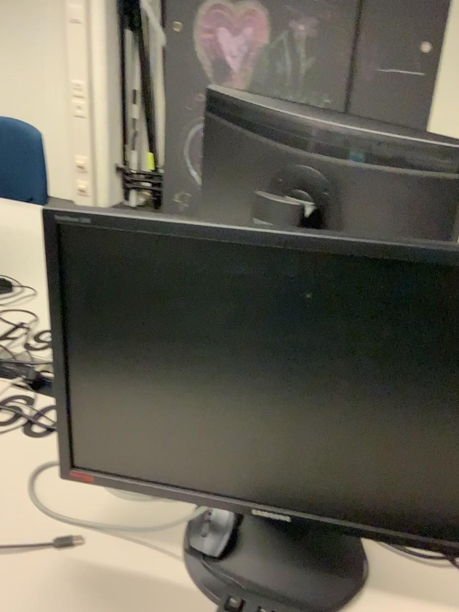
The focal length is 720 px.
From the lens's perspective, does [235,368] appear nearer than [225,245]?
No

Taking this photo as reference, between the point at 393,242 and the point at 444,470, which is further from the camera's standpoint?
the point at 444,470

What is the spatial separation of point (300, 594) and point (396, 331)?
372 mm

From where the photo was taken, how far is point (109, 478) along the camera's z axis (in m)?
1.05

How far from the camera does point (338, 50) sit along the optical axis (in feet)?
12.0

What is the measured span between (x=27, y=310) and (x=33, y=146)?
0.90 m

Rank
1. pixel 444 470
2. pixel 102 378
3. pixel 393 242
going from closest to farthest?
pixel 393 242
pixel 444 470
pixel 102 378

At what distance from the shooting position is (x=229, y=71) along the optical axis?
153 inches

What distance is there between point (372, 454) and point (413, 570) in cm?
26

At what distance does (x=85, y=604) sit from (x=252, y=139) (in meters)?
0.88

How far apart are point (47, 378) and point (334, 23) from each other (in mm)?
2862

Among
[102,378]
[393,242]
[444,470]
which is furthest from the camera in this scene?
[102,378]

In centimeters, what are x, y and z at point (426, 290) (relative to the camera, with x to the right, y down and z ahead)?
(20, -2, 74)

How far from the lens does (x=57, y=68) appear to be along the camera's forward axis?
4.20 m

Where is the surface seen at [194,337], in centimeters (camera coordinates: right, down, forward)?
(-4, 4, 81)

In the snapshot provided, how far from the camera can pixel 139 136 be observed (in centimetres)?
436

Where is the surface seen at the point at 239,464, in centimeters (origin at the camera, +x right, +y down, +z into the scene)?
(1, 19, 86)

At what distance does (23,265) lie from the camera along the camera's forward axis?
177cm

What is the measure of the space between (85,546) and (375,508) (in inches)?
15.8

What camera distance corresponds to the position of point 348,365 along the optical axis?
0.78m

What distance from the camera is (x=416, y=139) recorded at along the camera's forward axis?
4.01 feet

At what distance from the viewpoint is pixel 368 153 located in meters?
1.27
